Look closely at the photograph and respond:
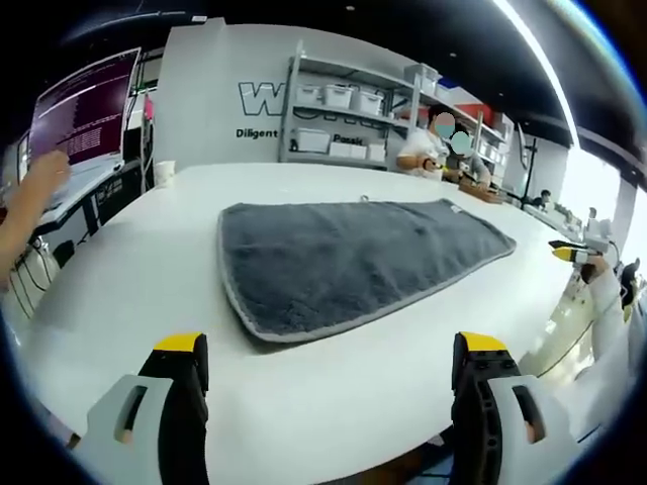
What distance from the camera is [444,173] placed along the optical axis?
156.7 cm

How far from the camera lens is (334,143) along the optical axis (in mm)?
2335

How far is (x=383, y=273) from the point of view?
269mm

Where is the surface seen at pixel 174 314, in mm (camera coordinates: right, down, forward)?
(-154, 72, 165)

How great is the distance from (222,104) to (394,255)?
2.782m

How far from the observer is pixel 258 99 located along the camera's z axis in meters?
2.146

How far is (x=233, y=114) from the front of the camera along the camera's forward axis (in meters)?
2.125

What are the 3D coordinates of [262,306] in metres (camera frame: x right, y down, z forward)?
(-0.062, 0.060, 0.189)

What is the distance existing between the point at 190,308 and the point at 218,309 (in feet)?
0.107

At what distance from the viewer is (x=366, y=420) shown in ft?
0.359

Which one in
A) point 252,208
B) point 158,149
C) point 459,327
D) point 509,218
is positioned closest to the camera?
point 459,327

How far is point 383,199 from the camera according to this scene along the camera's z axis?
0.624m

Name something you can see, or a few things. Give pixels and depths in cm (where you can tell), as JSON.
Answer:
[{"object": "grey towel", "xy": [344, 258], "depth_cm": 28.9}, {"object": "white table", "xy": [120, 304]}]

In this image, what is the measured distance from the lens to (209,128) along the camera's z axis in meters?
2.086

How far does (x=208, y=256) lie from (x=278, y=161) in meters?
2.644

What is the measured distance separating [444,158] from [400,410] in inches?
72.63

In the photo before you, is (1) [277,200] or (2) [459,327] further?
(1) [277,200]

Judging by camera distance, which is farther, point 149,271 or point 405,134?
point 405,134
